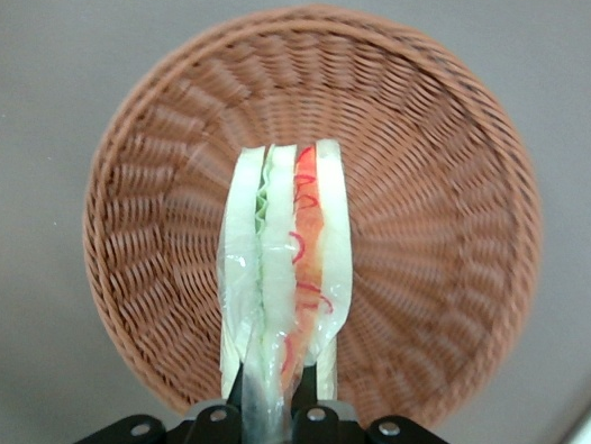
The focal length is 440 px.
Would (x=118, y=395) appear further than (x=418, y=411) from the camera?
Yes

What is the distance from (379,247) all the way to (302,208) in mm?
174

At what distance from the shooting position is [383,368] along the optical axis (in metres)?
0.318

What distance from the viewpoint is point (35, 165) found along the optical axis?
0.346 m

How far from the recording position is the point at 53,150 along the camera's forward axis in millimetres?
343

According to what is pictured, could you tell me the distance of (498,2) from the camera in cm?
30.1

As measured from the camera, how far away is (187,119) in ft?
0.991

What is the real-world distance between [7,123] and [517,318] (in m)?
0.392

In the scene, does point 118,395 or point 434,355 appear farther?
point 118,395

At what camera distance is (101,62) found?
0.332 metres

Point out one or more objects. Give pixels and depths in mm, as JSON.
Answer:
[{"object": "basket", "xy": [423, 134], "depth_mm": 302}]

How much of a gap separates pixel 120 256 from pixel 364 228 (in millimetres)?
171

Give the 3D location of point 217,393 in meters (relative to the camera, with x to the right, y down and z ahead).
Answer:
(-0.056, 0.124, 0.311)

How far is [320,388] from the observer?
0.426 ft

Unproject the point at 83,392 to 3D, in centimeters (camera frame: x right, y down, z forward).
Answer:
(-17.8, 14.4, 36.6)

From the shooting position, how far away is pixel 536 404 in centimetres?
33.1

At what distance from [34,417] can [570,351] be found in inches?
17.52

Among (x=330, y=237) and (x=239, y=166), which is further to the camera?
(x=239, y=166)
